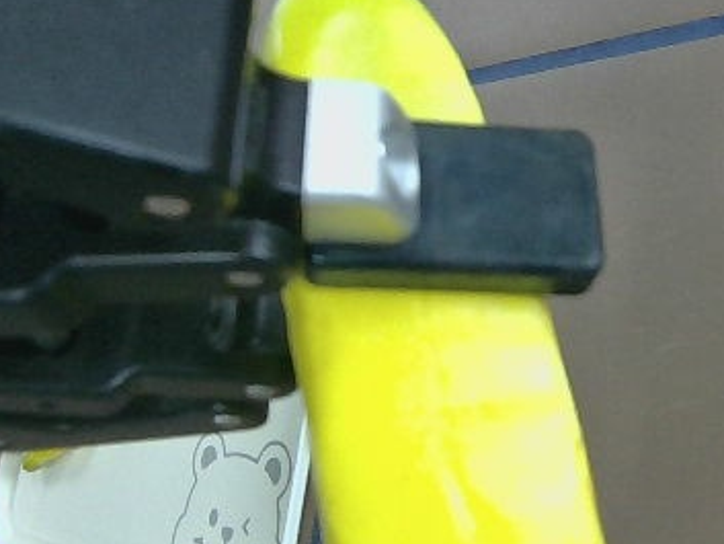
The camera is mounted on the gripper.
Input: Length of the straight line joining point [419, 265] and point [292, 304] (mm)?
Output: approx 20 mm
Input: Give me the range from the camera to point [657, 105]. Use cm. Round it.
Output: Around 42 cm.
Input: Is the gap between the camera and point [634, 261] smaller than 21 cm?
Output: no
